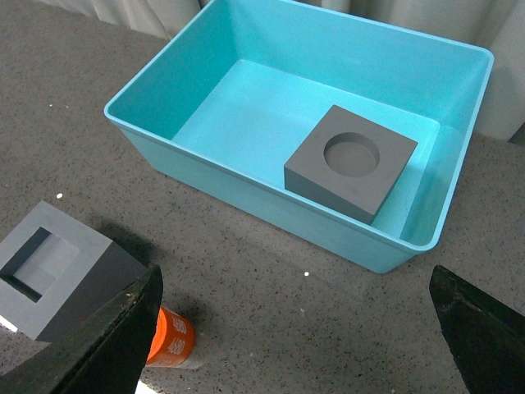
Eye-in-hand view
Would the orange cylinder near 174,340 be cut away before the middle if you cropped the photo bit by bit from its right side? no
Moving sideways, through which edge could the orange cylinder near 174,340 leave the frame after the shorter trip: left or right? left
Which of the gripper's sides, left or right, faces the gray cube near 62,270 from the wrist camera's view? left
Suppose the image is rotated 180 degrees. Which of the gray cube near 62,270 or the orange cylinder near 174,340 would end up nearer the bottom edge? the gray cube
